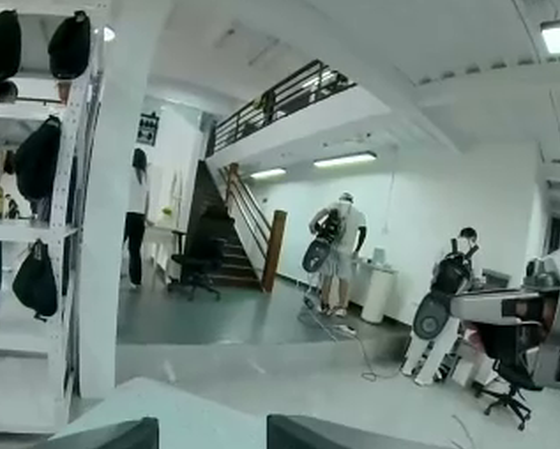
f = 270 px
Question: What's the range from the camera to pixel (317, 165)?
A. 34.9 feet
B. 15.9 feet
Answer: B

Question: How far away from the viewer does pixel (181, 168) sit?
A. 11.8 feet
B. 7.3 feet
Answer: A

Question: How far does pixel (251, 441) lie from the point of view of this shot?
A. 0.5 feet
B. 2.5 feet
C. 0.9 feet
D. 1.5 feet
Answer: D

